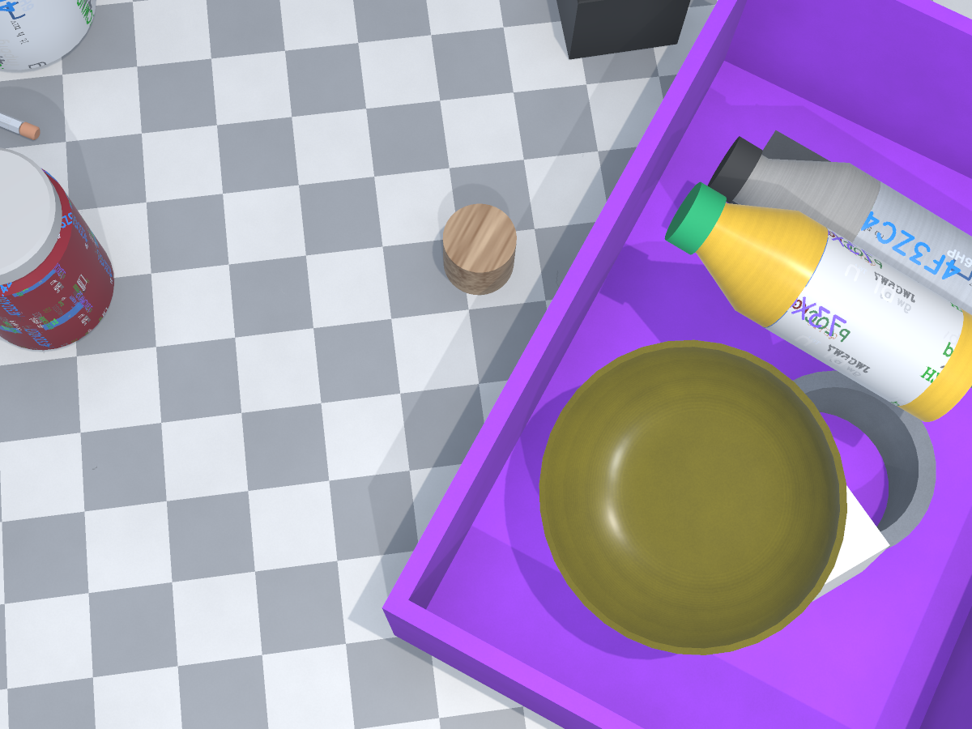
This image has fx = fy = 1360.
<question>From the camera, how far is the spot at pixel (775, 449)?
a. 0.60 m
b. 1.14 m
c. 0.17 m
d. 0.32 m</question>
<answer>a. 0.60 m</answer>
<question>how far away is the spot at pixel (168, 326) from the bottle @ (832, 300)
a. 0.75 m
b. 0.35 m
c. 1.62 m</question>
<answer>b. 0.35 m</answer>
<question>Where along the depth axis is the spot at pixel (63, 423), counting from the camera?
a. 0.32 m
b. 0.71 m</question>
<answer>b. 0.71 m</answer>
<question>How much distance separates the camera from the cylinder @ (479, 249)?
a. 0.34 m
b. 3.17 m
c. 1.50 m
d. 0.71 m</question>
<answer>d. 0.71 m</answer>
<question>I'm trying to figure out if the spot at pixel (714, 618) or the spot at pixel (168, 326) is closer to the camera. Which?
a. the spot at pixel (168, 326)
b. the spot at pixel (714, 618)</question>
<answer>b. the spot at pixel (714, 618)</answer>
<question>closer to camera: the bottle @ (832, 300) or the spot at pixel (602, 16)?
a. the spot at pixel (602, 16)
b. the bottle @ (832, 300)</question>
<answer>b. the bottle @ (832, 300)</answer>
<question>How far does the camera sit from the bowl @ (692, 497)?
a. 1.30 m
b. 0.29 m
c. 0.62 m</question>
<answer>c. 0.62 m</answer>
